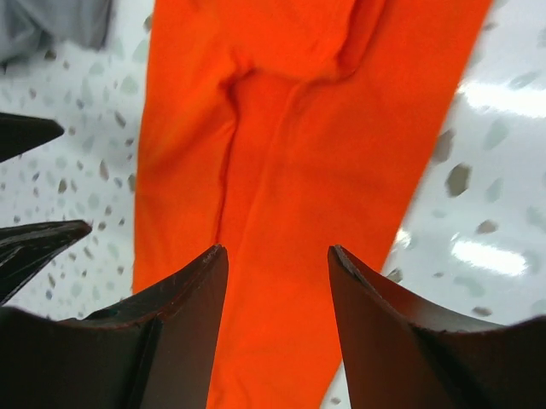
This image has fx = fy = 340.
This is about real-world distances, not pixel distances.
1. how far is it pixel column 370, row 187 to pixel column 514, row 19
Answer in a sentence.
The 3D distance between pixel column 370, row 187 and pixel column 514, row 19 comes to 12 cm.
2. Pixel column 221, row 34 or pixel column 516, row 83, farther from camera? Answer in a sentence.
Between pixel column 516, row 83 and pixel column 221, row 34, the one that lies farther from the camera is pixel column 221, row 34.
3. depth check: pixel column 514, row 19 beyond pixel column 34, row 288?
No.
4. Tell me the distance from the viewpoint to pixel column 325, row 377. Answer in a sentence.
The camera sees pixel column 325, row 377 at a depth of 28 cm.
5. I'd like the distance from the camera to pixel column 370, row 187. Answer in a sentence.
From where the picture was taken, pixel column 370, row 187 is about 22 cm away.
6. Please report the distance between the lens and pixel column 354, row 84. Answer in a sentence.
The picture puts pixel column 354, row 84 at a depth of 21 cm.
